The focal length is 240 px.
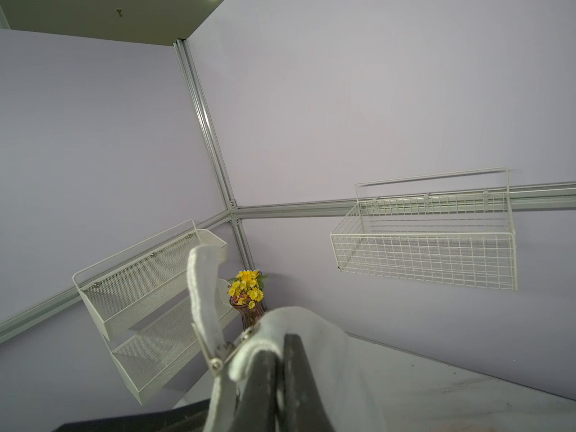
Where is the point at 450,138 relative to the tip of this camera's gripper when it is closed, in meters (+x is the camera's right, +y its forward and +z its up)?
(0.298, 0.355, 0.181)

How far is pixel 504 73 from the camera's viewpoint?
1.258 feet

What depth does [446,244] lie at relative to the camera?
516 millimetres

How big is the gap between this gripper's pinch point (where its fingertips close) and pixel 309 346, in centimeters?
1.8

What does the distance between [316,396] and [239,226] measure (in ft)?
2.835

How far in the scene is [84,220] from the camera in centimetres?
55.7

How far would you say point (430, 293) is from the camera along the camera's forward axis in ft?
1.931

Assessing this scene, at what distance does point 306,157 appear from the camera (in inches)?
25.23

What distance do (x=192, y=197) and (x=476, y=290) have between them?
2.564 ft

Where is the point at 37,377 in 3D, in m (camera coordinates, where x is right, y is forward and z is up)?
(-0.526, 0.489, -0.315)

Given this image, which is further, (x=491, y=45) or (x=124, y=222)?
(x=124, y=222)

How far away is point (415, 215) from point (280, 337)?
520mm

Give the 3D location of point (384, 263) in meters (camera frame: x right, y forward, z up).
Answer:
(0.239, 0.619, -0.109)

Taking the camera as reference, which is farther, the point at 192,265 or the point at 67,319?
the point at 67,319

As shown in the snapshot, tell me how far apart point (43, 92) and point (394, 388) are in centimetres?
100.7

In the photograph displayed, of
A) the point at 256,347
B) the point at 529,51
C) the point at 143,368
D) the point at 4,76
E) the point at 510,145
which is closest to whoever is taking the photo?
the point at 256,347

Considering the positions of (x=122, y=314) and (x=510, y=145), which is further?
(x=122, y=314)

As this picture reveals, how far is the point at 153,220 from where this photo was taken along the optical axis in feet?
2.245

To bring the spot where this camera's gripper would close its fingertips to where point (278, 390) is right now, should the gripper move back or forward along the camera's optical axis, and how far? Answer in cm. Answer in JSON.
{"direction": "back", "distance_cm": 2.2}

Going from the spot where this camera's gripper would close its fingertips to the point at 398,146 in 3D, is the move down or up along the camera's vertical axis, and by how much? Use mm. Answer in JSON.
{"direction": "up", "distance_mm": 182}

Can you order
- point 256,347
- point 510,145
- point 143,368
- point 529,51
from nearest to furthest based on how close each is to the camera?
point 256,347 < point 529,51 < point 510,145 < point 143,368

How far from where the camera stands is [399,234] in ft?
1.796

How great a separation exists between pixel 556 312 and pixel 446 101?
41.0cm

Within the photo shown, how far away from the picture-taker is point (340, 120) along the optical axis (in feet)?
1.814

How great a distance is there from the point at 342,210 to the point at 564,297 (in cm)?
41.5

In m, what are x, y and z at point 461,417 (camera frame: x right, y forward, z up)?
(0.340, 0.501, -0.369)

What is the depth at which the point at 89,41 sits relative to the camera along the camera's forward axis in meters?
0.571
